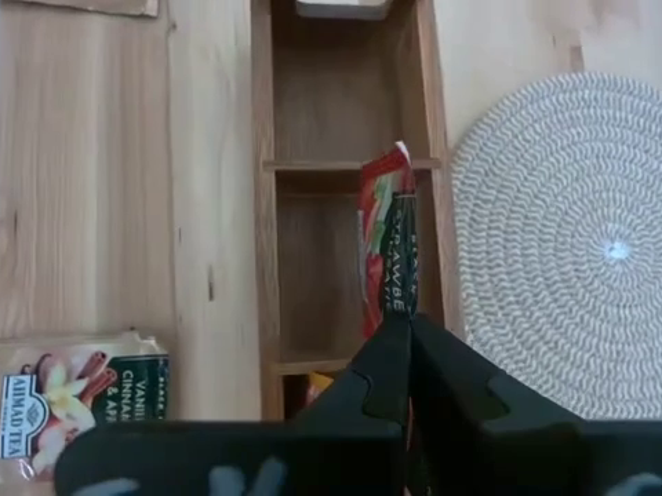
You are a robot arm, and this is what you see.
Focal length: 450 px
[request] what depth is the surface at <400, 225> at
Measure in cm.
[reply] Around 11cm.
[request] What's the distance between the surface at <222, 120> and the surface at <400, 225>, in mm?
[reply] Around 146mm.
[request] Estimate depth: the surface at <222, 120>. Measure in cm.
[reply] Around 23cm.
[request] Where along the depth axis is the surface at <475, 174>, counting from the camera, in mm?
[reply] Around 227mm.
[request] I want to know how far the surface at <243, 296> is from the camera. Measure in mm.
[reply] Around 215mm.
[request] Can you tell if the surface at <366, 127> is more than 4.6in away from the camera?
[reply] Yep.
